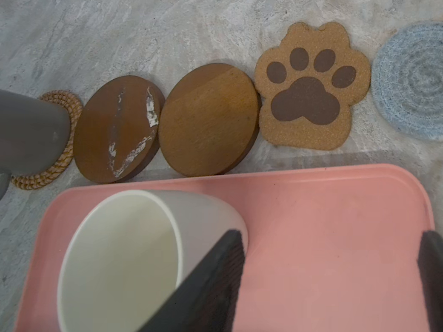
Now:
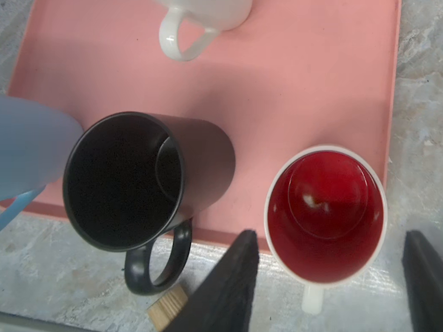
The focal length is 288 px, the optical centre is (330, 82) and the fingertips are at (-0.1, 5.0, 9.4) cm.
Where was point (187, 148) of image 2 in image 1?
out of view
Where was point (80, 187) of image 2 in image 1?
out of view
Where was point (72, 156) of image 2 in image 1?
out of view
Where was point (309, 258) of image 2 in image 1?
out of view
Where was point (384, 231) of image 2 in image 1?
out of view
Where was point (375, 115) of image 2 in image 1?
out of view
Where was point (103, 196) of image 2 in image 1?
out of view
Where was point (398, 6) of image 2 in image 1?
[428, 208]
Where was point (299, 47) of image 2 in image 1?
[312, 291]
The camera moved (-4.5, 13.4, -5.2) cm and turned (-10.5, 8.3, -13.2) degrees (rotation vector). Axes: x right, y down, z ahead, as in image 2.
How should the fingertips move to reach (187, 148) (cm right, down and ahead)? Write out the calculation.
Same point in image 1: out of view, so can't triangulate
Depth by eye: about 19.6 cm
Right of the camera: about -9.7 cm
Down from the camera: about 4.2 cm
Offset = (right, down, depth) - fingertips = (-9.7, 4.2, 19.6) - (-0.1, 5.0, 9.4) = (-9.6, -0.8, 10.2) cm
If I closed now, would that point be between the fingertips? no
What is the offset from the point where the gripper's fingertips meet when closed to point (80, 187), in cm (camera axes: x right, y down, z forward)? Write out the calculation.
Same point in image 1: out of view, so can't triangulate
Depth by eye: about 19.4 cm
Right of the camera: about -16.8 cm
Down from the camera: about 6.7 cm
Offset = (right, down, depth) - fingertips = (-16.8, 6.7, 19.4) - (-0.1, 5.0, 9.4) = (-16.7, 1.7, 10.0) cm
If I closed now, would that point be between the fingertips? no
